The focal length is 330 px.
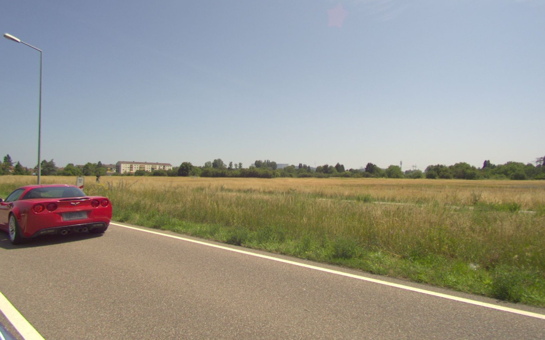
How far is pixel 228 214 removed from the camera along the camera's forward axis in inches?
355

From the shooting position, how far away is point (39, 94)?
57.9ft

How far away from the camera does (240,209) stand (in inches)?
356

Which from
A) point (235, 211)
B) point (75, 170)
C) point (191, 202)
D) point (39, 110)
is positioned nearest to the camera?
point (235, 211)

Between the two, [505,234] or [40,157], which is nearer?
[505,234]

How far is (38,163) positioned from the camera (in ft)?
57.7

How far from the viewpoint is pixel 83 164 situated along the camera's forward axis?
13668 mm

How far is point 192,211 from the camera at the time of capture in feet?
32.3

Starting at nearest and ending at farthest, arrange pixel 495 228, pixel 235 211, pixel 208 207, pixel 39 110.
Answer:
1. pixel 495 228
2. pixel 235 211
3. pixel 208 207
4. pixel 39 110

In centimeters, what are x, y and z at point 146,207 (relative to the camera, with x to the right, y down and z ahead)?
(-525, 152, 1333)

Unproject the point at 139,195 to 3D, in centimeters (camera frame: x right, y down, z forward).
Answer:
(-574, 108, 1382)

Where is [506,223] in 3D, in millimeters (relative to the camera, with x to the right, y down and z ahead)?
(4872, 1083, 7076)

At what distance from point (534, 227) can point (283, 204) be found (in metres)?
6.51

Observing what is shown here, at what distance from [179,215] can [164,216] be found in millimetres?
458

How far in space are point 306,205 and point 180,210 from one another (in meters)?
4.04

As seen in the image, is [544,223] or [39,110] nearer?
[544,223]

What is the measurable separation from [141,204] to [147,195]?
7.51 feet

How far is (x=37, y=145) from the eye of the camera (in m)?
17.5

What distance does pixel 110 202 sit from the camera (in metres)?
6.23

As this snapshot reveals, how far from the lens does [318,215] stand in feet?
30.0

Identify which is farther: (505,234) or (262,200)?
(262,200)

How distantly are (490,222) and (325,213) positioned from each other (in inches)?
141

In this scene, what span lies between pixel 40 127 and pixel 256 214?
52.6ft
